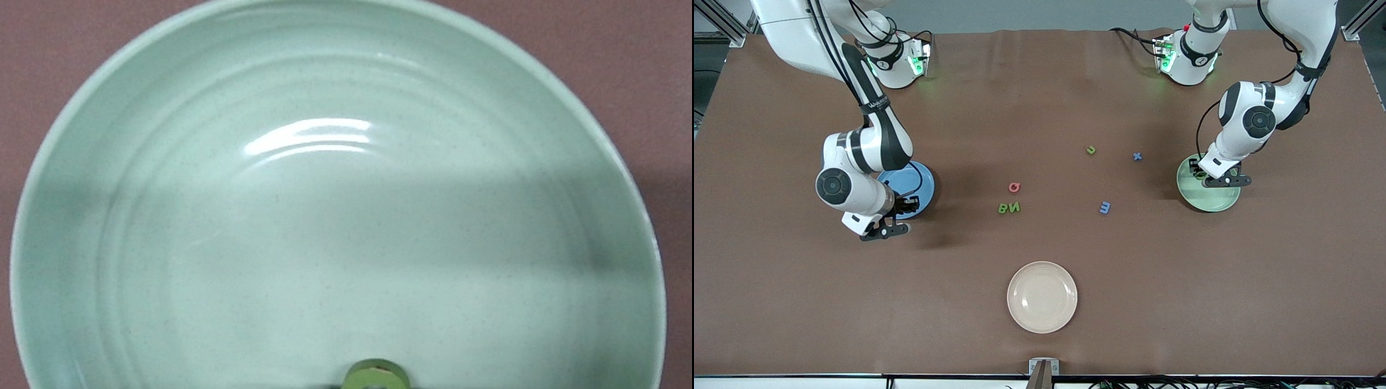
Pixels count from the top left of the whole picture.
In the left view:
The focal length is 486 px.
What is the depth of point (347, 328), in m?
0.167
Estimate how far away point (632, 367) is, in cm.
14.1
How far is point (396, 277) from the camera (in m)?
0.161
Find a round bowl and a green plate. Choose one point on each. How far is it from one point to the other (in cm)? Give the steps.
Round bowl: pixel (332, 260), depth ≈ 16.2 cm
Green plate: pixel (332, 211), depth ≈ 15.8 cm
Gap in the image plane ≈ 1.6 cm
Depth gap = 16.2 - 15.8 = 0.4 cm
Total distance = sqrt(gap in the image plane^2 + depth gap^2) = sqrt(1.6^2 + 0.4^2) = 1.6 cm
